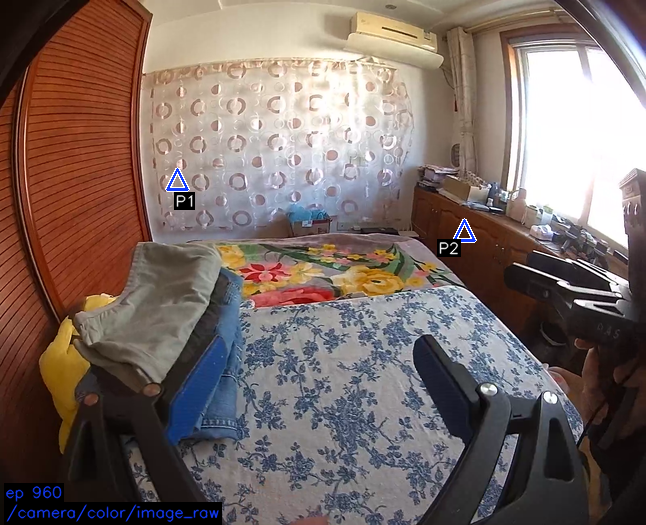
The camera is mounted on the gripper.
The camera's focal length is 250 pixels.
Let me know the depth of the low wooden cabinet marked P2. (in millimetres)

Approximately 1580 mm.

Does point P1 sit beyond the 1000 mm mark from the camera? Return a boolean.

True

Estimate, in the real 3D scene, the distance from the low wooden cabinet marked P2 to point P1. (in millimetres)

Approximately 2299 mm.

